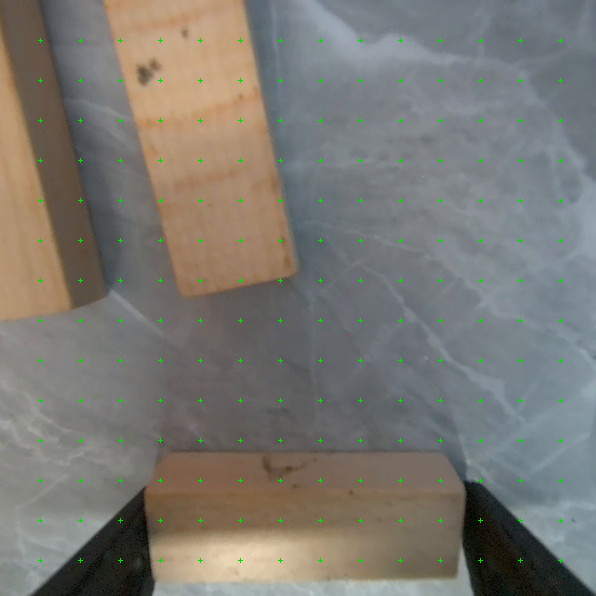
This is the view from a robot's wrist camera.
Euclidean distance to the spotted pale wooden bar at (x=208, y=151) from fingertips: 84 mm.
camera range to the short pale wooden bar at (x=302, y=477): 85 mm.
